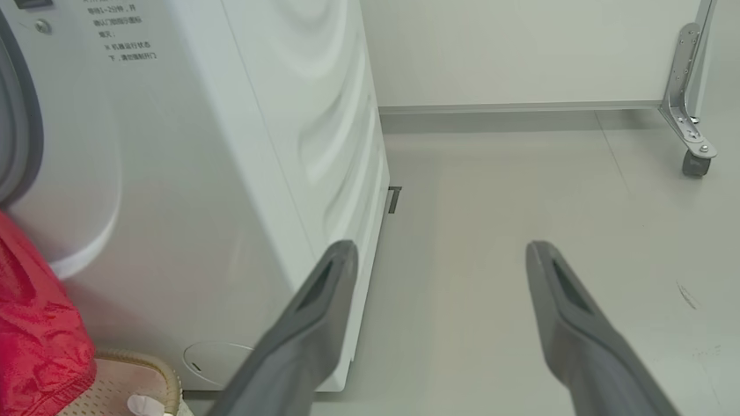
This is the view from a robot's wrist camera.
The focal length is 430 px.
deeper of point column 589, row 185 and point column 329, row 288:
point column 589, row 185
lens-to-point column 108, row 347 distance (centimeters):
48.2
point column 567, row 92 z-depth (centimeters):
84.8
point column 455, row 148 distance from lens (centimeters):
93.6
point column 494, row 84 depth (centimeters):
86.9
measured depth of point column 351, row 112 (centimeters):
57.6
